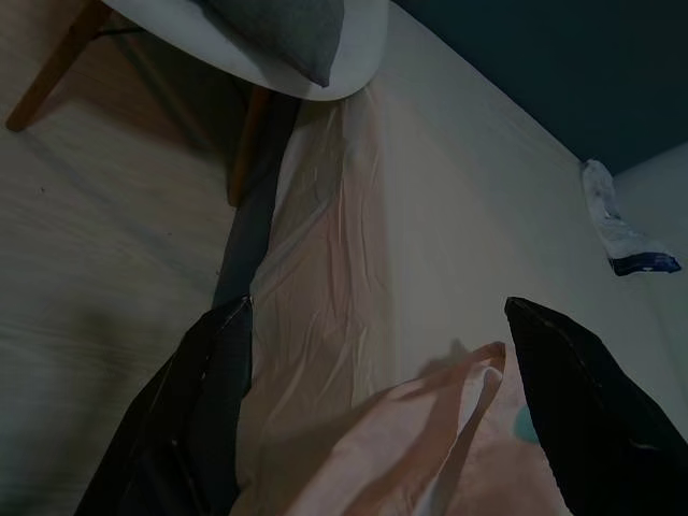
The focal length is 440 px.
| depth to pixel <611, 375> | 0.079 metres. |
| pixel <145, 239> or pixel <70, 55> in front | Pixel <70, 55>. |
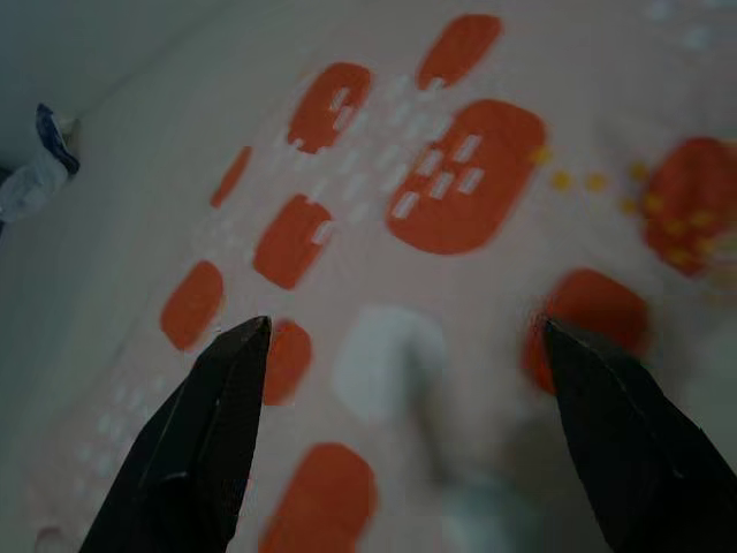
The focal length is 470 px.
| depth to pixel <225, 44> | 0.817 metres. |
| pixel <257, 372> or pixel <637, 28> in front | Pixel <257, 372>. |
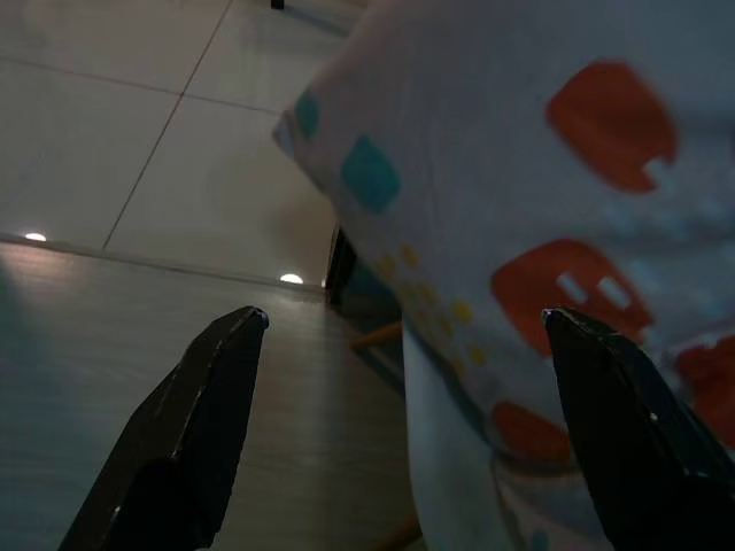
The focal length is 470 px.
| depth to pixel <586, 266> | 0.255 metres. |
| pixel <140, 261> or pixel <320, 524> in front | Pixel <320, 524>. |
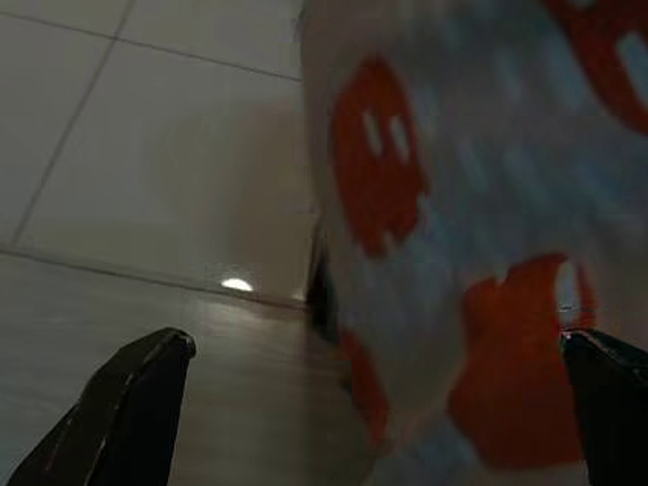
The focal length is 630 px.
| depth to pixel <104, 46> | 0.958 metres. |
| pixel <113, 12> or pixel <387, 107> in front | Pixel <387, 107>. |
